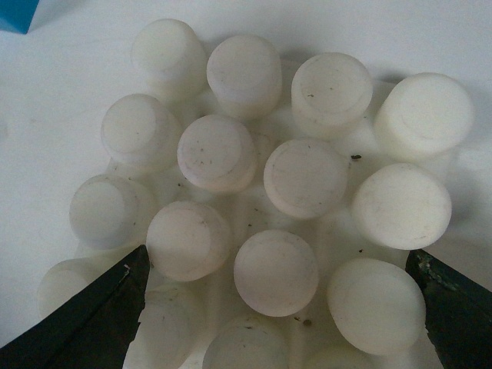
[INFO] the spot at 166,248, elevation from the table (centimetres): 2.7
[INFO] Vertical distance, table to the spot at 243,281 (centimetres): 2.6
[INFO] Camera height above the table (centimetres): 11.8
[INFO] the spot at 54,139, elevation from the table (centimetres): 0.0
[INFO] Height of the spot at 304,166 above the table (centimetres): 2.6
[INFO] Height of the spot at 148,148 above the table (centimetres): 2.5
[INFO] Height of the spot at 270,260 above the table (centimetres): 2.6
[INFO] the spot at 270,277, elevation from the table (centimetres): 2.6
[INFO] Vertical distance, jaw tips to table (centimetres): 1.5
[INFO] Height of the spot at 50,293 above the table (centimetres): 2.5
